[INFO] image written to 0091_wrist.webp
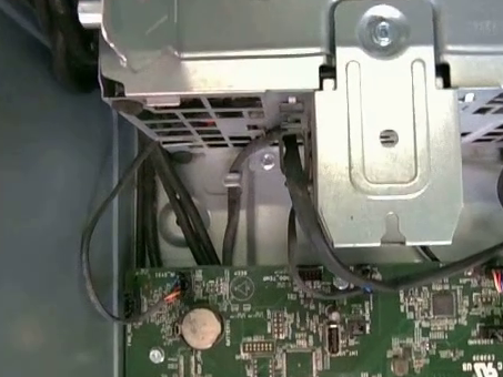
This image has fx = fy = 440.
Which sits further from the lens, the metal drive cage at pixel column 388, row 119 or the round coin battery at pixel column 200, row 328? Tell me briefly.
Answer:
The farther one is the round coin battery.
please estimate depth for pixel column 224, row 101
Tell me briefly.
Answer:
The camera is 16.4 cm from pixel column 224, row 101.
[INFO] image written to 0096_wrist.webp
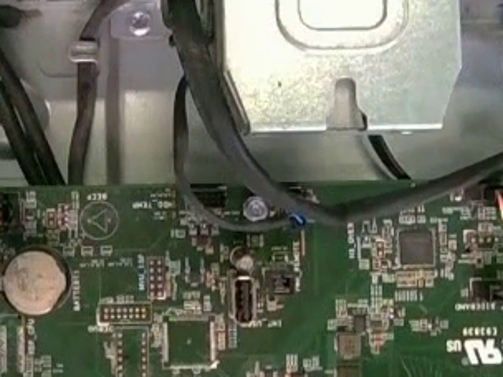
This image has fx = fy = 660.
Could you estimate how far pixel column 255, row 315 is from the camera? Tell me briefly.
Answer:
It's about 20.2 cm away.
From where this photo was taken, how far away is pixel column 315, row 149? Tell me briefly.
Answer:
Roughly 23.2 cm from the viewpoint.
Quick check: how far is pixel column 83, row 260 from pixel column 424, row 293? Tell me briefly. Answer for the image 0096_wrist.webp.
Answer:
It comes to 11.0 cm.
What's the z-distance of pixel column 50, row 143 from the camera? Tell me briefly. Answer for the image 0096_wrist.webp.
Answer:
22.2 cm.
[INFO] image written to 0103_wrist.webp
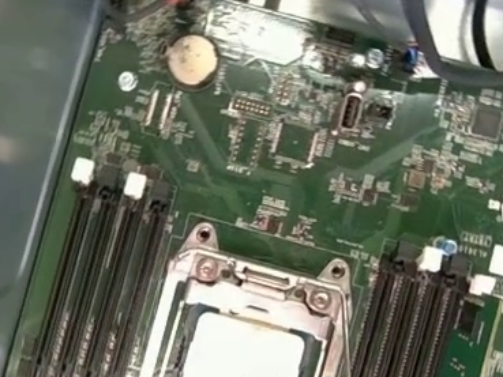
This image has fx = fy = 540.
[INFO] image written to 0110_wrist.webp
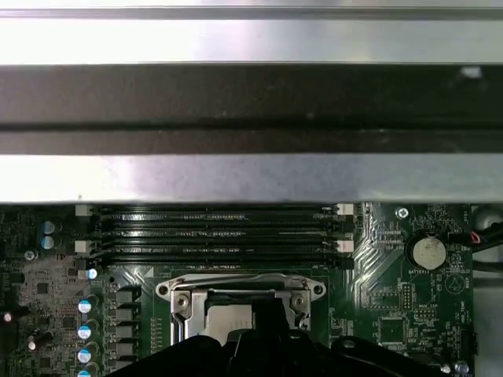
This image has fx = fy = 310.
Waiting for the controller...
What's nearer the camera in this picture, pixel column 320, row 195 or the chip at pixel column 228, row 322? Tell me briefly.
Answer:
Pixel column 320, row 195 is nearer.
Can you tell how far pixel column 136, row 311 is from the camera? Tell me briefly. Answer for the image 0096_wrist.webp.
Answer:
20.9 cm or so.
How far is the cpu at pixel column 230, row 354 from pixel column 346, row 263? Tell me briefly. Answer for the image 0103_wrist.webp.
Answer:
I'd say 5.8 cm.
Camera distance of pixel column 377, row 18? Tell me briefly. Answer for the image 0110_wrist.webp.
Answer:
The depth is 21.9 cm.
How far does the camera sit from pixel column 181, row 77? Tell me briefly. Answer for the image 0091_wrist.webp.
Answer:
15.5 cm from the camera.
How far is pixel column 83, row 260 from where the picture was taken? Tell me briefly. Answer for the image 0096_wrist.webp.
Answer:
20.8 cm.
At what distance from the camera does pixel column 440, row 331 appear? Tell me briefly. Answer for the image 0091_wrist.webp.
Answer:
Roughly 21.2 cm.
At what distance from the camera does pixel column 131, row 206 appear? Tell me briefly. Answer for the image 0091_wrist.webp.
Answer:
Depth: 24.3 cm.
